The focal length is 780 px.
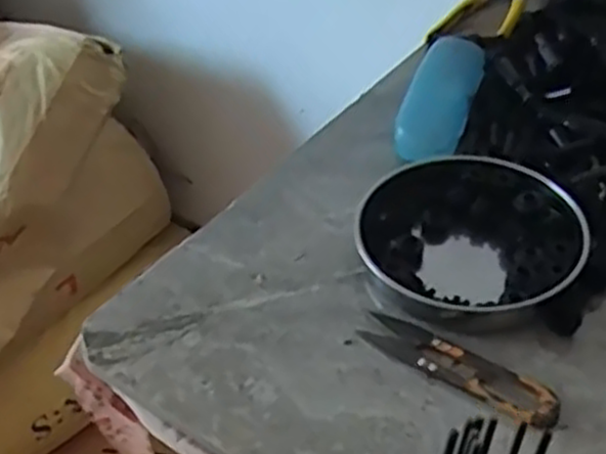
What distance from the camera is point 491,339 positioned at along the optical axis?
0.45m

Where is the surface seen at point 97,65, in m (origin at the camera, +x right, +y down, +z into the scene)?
(-0.303, -0.238, 1.167)

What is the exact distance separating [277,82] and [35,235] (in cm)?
109.4

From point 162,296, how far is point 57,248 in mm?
809

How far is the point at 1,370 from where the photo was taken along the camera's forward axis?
120.6 centimetres

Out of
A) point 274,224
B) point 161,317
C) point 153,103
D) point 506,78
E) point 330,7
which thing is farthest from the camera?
point 330,7

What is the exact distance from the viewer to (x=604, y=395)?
420mm

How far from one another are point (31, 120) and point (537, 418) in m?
0.94

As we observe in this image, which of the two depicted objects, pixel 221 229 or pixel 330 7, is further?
pixel 330 7

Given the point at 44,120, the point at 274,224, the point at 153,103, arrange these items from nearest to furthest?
the point at 274,224, the point at 44,120, the point at 153,103

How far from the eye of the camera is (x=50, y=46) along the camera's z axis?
1.18 meters

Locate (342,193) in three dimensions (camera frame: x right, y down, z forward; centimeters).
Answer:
(2.8, -2.4, 56.3)

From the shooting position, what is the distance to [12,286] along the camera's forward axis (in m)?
1.20

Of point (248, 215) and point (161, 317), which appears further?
point (248, 215)

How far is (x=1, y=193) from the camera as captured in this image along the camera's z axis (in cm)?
115.0

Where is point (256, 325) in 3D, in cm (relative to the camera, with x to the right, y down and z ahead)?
(-2.8, 5.9, 47.1)

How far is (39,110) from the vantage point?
3.755 feet

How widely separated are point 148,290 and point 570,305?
0.26 metres

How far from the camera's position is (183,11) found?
1869 millimetres

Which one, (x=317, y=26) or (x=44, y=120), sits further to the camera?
(x=317, y=26)

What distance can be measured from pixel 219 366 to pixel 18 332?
850mm

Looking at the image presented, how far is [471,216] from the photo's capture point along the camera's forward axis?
52.0cm

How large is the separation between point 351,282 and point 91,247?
0.91 m
